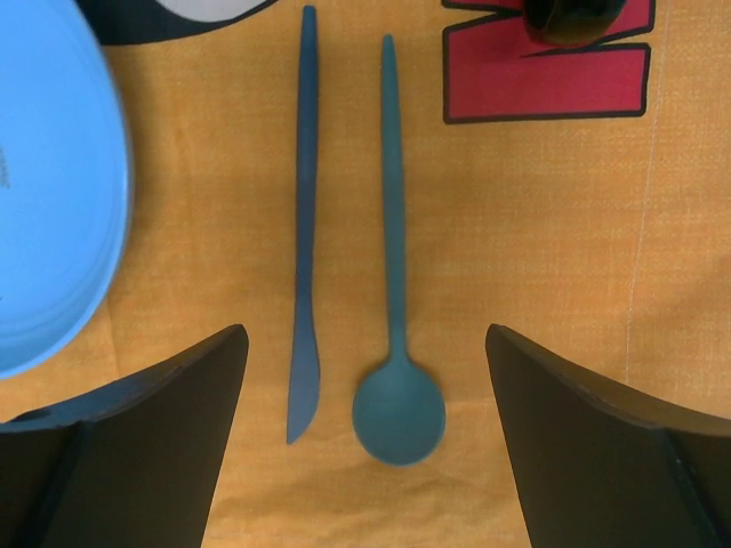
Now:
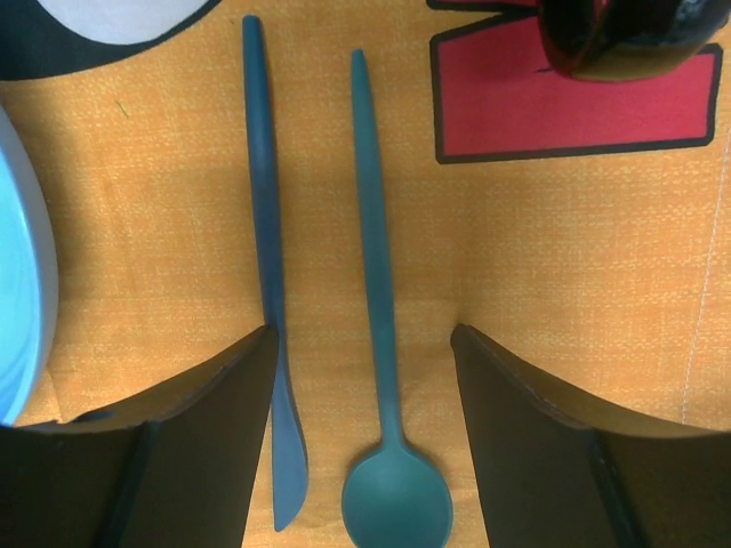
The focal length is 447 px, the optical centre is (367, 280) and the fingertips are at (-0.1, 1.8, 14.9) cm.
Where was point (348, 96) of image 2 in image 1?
[379, 70]
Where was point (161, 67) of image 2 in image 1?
[235, 41]
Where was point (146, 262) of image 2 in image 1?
[204, 197]
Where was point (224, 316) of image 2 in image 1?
[264, 246]
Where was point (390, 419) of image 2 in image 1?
[397, 340]
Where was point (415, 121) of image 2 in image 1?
[428, 91]
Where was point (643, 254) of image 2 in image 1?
[596, 197]
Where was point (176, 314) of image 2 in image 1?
[224, 243]
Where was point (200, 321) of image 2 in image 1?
[243, 250]
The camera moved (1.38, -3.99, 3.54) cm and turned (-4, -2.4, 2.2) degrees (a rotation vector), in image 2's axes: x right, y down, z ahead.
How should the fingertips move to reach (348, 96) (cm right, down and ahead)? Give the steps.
In image 1: (379, 70)
Lens distortion: small
With the camera's turn undone = (379, 70) rotated by (4, 2.4, -2.2) degrees = (390, 29)
Parallax in y = 29 - 96 = -67 px
Pixels from centre = 29 - 280 = -251 px
Depth = (focal length * move down - pixels from centre * move ahead) / parallax = (447 * (-3.99) - (-251) * 3.54) / (-67) = (-1783.53 - (-888.54)) / (-67) = -894.99 / (-67) = 13.4 cm
Right of the camera = (x - centre x) * depth / focal length = (348 - 367) * 13.4 / 447 = -0.6 cm
Down from the camera = (y - centre y) * depth / focal length = (96 - 280) * 13.4 / 447 = -5.5 cm
From the fingertips = (right, down, depth) - fingertips = (-0.6, -5.5, 13.4) - (-0.1, 1.8, 14.9) = (-0.5, -7.3, -1.5) cm
Between the fingers? no
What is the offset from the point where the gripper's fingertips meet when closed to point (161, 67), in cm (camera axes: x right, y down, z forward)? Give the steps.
In image 1: (235, 41)
Lens distortion: small
With the camera's turn undone = (235, 41) rotated by (4, 2.4, -2.2) degrees = (240, 8)
Parallax in x = 240 - 161 = 79 px
Pixels from centre = 240 - 367 = -127 px
Depth = (focal length * move right - pixels from centre * move ahead) / parallax = (447 * 1.38 - (-127) * 3.54) / 79 = (616.86 - (-449.58)) / 79 = 1066.44 / 79 = 13.5 cm
Right of the camera = (x - centre x) * depth / focal length = (161 - 367) * 13.5 / 447 = -6.2 cm
Down from the camera = (y - centre y) * depth / focal length = (67 - 280) * 13.5 / 447 = -6.4 cm
From the fingertips = (right, down, depth) - fingertips = (-6.2, -6.4, 13.5) - (-0.1, 1.8, 14.9) = (-6.1, -8.2, -1.4) cm
Between the fingers? no
